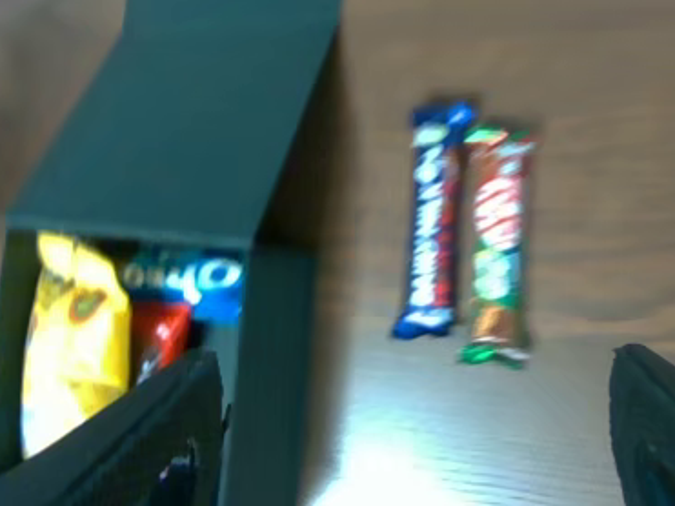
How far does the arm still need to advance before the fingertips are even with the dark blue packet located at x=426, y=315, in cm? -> About 21.7 centimetres.
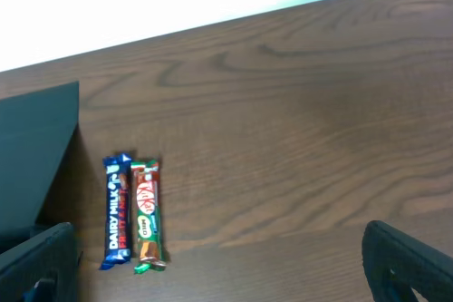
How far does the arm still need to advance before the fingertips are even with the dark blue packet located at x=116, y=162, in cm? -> About 28.2 centimetres.
